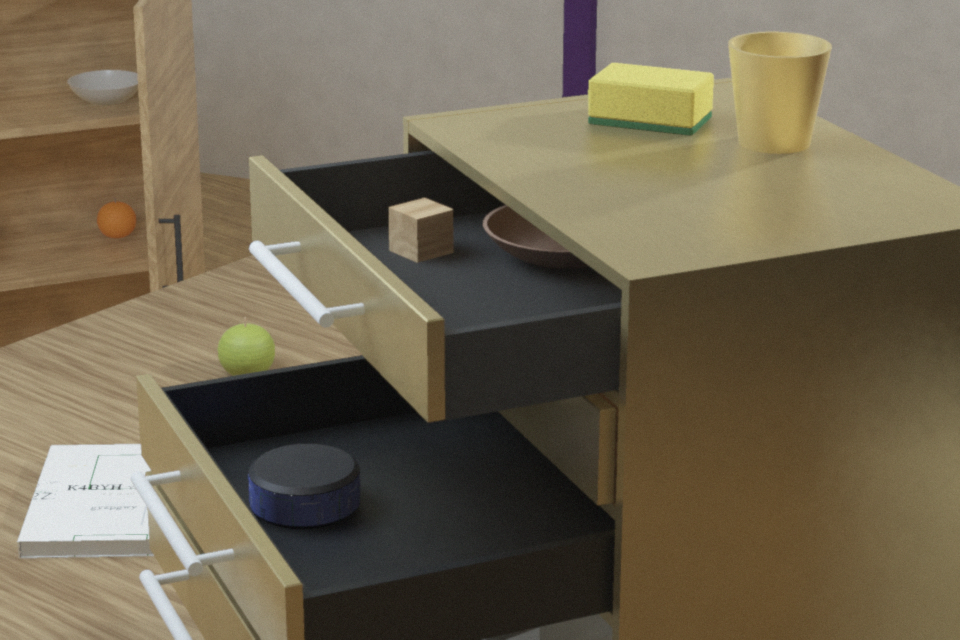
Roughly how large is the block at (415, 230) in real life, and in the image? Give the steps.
Actual size ≈ 4.9 cm
Endpoints: (389, 230), (452, 230)
Size in the image = 452 − 389 = 63 px
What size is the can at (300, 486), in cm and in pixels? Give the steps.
Actual size ≈ 8.3 cm
Endpoints: (249, 486), (359, 486)
Size in the image = 359 − 249 = 110 px
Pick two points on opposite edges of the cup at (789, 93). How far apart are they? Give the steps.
Actual size ≈ 6.7 cm
Endpoints: (733, 93), (821, 93)
Size in the image = 821 − 733 = 88 px
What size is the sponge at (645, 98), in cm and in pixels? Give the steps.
Actual size ≈ 9.9 cm
Endpoints: (589, 92), (711, 105)
Size in the image = √((711 − 589)² + (105 − 92)²) = 123 px
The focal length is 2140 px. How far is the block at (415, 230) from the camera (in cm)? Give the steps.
Distance from the camera = focal length × actual size / size in the image = 2140 × 4.9 / 63 = 166.4 cm
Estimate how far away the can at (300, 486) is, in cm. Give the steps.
Distance from the camera = focal length × actual size / size in the image = 2140 × 8.3 / 110 = 161.5 cm
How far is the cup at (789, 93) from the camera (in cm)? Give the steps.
Distance from the camera = focal length × actual size / size in the image = 2140 × 6.7 / 88 = 162.9 cm
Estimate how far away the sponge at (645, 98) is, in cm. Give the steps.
Distance from the camera = focal length × actual size / size in the image = 2140 × 9.9 / 123 = 172.2 cm
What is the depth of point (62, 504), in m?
2.020
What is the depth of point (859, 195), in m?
1.561
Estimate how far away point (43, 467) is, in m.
2.096
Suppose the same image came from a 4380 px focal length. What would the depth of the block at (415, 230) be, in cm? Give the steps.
Distance from the camera = focal length × actual size / size in the image = 4380 × 4.9 / 63 = 340.7 cm
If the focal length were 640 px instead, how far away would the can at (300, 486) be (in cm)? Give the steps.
Distance from the camera = focal length × actual size / size in the image = 640 × 8.3 / 110 = 48.3 cm
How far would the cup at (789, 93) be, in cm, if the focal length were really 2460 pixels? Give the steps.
Distance from the camera = focal length × actual size / size in the image = 2460 × 6.7 / 88 = 187.3 cm
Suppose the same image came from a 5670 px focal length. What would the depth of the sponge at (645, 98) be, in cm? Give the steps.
Distance from the camera = focal length × actual size / size in the image = 5670 × 9.9 / 123 = 456.4 cm
